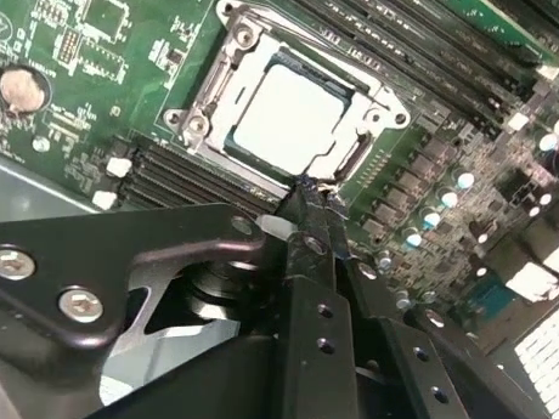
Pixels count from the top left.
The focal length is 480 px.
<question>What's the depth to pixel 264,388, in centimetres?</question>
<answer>Approx. 7.4 centimetres</answer>
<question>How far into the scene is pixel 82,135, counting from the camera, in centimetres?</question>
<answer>Approx. 24.0 centimetres</answer>
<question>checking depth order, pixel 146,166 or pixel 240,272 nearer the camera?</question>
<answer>Pixel 240,272</answer>
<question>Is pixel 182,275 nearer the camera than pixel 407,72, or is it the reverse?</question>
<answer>Pixel 182,275</answer>
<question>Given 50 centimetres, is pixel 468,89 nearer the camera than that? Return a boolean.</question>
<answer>True</answer>
